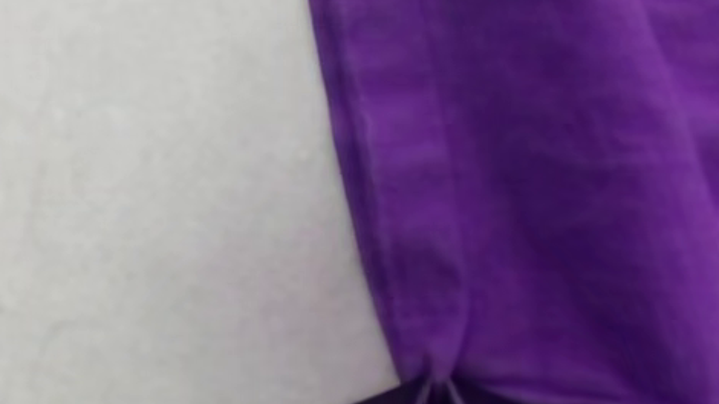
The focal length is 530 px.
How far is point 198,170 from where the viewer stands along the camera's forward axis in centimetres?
11.5

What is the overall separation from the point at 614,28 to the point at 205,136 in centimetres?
8.6

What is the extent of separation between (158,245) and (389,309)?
56mm

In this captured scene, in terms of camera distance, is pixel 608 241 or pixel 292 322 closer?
pixel 608 241

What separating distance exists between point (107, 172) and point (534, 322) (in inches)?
4.01

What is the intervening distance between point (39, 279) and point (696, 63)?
0.17 meters

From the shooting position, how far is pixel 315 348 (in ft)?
0.39

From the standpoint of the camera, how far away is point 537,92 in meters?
0.09

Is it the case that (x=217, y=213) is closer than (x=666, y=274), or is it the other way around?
(x=666, y=274)

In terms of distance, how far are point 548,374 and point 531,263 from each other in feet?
0.08

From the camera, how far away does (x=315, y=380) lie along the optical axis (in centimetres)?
11.8

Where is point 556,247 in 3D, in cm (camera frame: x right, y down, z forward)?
(3.8, 0.8, 9.6)

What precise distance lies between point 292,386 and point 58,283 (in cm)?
6.7

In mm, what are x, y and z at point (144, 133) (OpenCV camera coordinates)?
(-50, -16, 114)

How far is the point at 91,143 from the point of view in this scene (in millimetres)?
116

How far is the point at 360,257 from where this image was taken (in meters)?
0.11

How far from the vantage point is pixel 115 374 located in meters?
0.12

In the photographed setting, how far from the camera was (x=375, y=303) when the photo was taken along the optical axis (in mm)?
114

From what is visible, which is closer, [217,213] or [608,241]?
[608,241]

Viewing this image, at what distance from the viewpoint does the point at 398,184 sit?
10.7cm

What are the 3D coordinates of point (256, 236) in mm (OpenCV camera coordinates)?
(-23, 7, 115)
